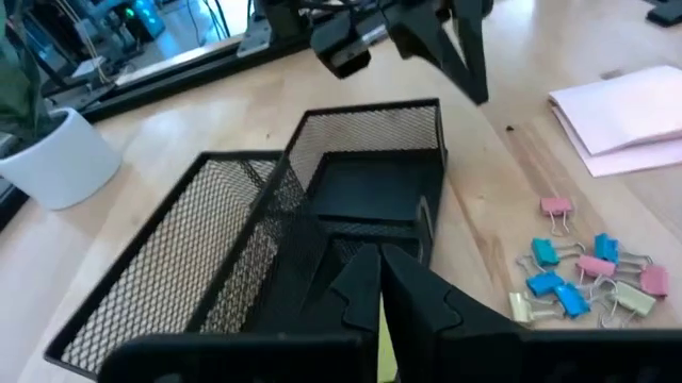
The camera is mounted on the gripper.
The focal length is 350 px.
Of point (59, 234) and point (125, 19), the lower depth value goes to point (59, 234).
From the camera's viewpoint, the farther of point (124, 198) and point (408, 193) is point (124, 198).
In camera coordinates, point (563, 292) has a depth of 16.7 centimetres.
